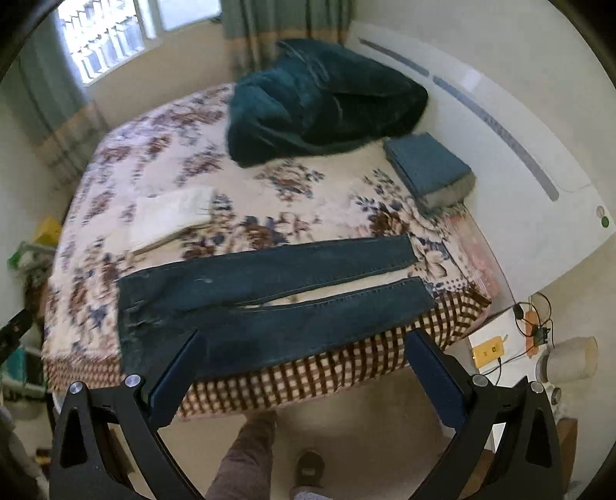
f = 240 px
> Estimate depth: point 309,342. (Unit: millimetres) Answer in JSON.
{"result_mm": 576}
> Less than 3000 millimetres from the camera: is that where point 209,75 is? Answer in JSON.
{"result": true}
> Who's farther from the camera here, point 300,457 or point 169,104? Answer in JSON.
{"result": "point 169,104"}
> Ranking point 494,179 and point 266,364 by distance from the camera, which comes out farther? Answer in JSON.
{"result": "point 494,179"}
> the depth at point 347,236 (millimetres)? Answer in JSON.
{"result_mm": 706}
